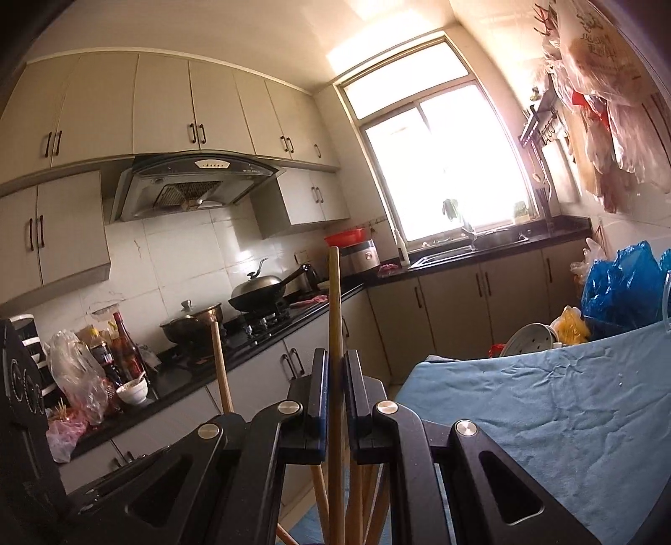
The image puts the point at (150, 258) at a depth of 1.11 m.
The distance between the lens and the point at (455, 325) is 1.37 m.
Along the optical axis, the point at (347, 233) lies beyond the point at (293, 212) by 0.35 m.
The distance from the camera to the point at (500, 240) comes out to 1.23 m.
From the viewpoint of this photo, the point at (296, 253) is 2.00 m away.
